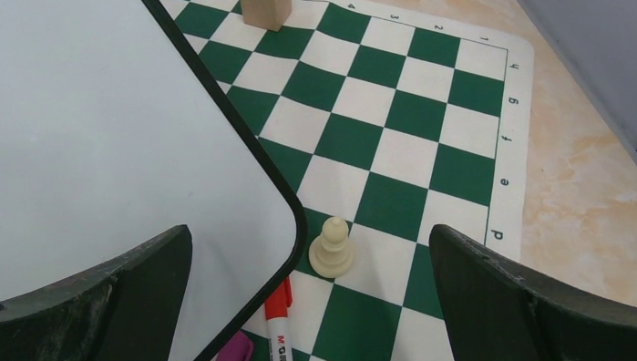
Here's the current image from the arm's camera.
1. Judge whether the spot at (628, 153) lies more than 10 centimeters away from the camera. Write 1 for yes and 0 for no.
1
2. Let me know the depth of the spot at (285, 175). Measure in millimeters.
It's roughly 241 millimeters from the lens.
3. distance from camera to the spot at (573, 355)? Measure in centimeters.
6.6 centimeters or so.
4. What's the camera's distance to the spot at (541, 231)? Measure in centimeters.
I'd say 22.6 centimeters.
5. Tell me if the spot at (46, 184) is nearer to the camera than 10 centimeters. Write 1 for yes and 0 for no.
0
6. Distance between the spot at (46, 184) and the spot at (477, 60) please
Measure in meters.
Somewhere around 0.287 meters.
